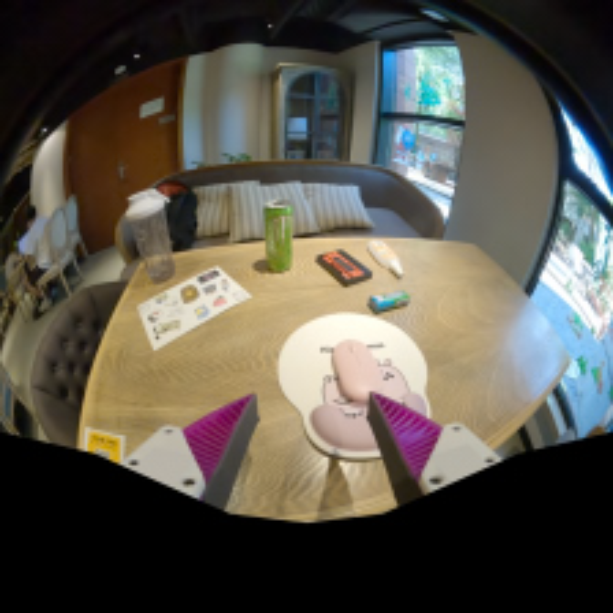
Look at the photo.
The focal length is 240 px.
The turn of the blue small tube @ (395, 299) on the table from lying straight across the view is 14°.
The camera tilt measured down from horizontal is 42°.
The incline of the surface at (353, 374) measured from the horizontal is 1°.
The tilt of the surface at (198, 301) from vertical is 89°.
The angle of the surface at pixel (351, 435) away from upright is 76°.
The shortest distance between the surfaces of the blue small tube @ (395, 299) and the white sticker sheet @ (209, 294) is 23.1 cm.
